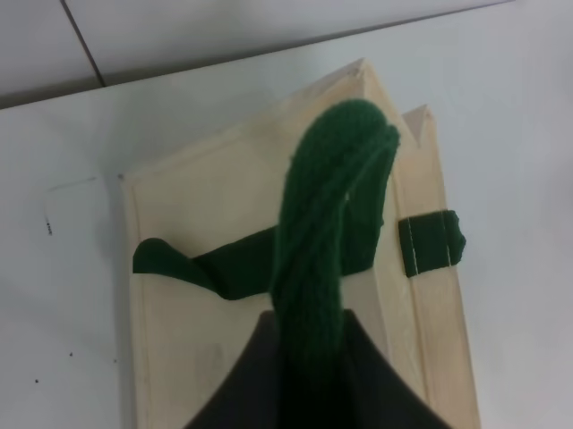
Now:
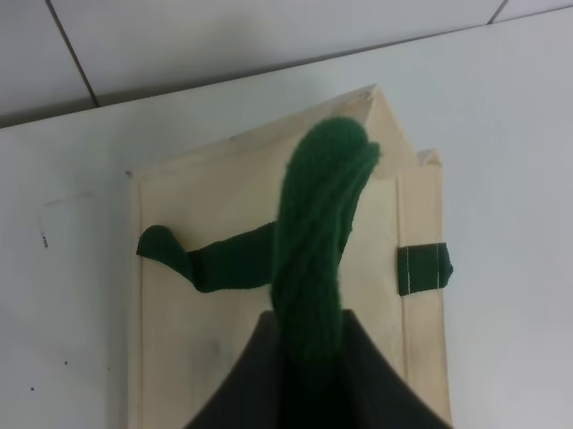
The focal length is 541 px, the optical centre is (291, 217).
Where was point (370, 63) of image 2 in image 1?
[389, 40]
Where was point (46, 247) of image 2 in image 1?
[50, 234]
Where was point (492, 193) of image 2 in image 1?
[518, 180]
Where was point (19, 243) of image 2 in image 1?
[21, 230]
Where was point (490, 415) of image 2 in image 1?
[510, 413]
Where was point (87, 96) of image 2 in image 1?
[92, 75]
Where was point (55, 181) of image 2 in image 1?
[59, 166]
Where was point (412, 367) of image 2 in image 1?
[430, 364]
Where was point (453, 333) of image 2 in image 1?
[473, 328]
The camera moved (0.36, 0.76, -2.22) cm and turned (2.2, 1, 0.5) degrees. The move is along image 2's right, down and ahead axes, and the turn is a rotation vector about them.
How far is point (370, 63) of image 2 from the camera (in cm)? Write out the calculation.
Same point in image 1: (389, 40)
Lens distortion: small
With the camera's turn undone = (389, 40) rotated by (-2.2, -1, -0.5) degrees = (377, 62)
Shift in x = 377 - 370 = 7 px, too small to triangulate
Depth ≈ 53.0 cm
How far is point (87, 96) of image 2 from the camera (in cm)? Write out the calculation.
Same point in image 1: (92, 75)
Lens distortion: small
With the camera's turn undone = (92, 75) rotated by (-2.2, -1, -0.5) degrees = (82, 98)
Shift in x = 82 - 87 = -5 px, too small to triangulate
Depth ≈ 52.2 cm
